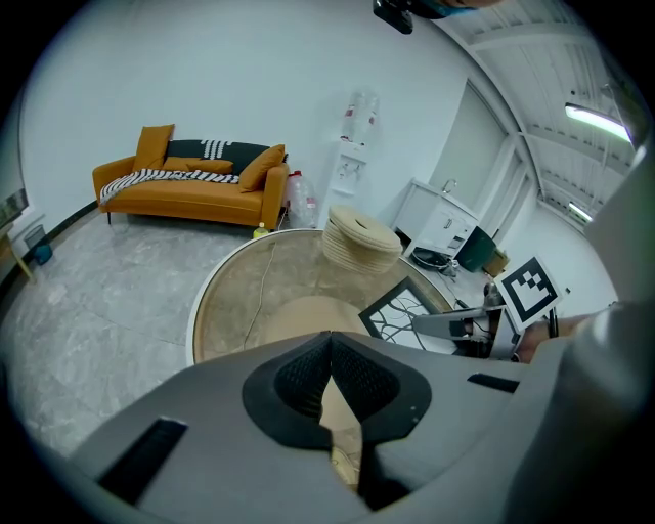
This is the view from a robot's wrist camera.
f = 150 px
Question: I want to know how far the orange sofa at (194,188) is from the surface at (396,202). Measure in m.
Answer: 2.015 meters.

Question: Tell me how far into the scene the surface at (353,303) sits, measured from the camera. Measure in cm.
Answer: 62.9 centimeters.

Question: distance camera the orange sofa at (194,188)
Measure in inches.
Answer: 30.0 inches.

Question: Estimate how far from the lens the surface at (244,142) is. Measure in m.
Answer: 1.125 meters.

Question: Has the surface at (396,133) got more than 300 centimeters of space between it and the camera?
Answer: No.

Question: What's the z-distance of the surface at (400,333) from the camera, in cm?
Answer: 20.8 centimeters.

